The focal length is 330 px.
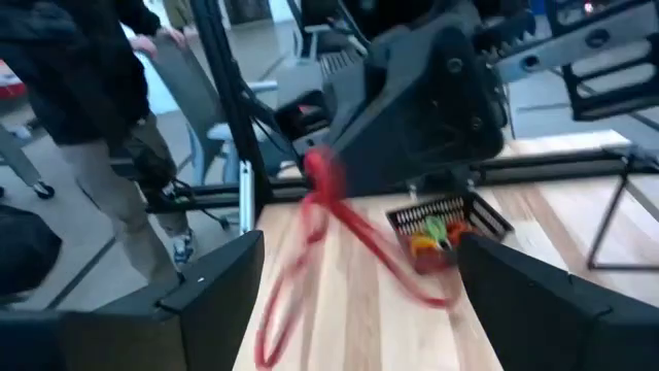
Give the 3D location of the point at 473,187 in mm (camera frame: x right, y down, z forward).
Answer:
(279, 1, 648)

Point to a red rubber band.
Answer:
(327, 183)

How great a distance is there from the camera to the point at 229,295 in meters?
0.079

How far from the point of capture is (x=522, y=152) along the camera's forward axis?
0.728 meters

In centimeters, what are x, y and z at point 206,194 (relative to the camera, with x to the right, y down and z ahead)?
(-28.0, 1.7, 76.0)

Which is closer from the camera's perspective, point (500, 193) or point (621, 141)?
point (500, 193)

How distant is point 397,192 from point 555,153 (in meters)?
0.337

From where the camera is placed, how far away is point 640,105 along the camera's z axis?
0.388 feet

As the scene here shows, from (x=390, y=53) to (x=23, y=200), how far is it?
3.770m

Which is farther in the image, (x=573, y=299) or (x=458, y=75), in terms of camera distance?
(x=458, y=75)

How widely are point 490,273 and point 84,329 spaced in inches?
3.38

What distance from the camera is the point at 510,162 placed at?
26.94 inches

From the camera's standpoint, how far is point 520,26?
129mm

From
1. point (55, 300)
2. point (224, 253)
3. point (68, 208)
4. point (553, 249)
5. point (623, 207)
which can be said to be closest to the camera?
point (224, 253)

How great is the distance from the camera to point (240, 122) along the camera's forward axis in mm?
614

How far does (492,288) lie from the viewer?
8.6 cm

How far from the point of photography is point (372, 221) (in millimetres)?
622

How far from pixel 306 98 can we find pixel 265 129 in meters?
0.500
